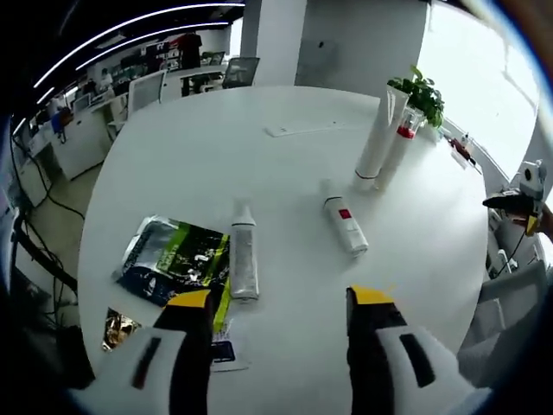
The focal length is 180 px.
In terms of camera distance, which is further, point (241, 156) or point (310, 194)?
point (241, 156)

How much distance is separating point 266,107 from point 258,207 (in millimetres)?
450

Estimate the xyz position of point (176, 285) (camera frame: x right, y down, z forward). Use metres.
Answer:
(-0.114, 0.086, 0.165)

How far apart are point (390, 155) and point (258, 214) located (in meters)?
0.23

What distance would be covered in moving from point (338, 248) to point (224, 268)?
14.2 centimetres

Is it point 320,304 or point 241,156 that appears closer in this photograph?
point 320,304

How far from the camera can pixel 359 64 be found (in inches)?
76.29

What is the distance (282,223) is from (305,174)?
118mm

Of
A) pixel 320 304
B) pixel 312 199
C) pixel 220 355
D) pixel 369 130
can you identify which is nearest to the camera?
pixel 220 355

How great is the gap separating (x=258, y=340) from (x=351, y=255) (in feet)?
0.49

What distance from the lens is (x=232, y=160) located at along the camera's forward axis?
0.33m

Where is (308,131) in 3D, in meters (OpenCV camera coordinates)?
(0.076, -0.198, 0.446)

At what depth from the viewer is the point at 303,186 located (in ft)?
0.97

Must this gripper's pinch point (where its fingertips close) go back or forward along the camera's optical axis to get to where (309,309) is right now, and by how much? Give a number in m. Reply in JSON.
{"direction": "forward", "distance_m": 0.045}

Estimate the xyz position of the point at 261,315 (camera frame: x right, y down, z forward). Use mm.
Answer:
(-19, 109, 161)

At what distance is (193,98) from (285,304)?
0.86 m

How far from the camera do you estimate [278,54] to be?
199.7 centimetres

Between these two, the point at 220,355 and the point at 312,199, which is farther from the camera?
the point at 312,199

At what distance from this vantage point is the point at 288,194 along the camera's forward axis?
28.0cm

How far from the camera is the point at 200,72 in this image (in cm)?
161.1

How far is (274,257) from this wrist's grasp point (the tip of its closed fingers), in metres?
0.08

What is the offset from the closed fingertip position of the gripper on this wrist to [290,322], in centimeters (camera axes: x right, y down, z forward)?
(1.4, 6.6, 3.4)

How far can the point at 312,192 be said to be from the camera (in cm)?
28.8

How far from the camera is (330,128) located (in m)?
0.48

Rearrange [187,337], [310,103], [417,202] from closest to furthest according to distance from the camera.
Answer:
[187,337] < [417,202] < [310,103]

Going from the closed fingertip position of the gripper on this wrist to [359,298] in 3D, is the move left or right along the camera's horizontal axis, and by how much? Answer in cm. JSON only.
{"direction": "right", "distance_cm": 4.8}

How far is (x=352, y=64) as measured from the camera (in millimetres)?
2019
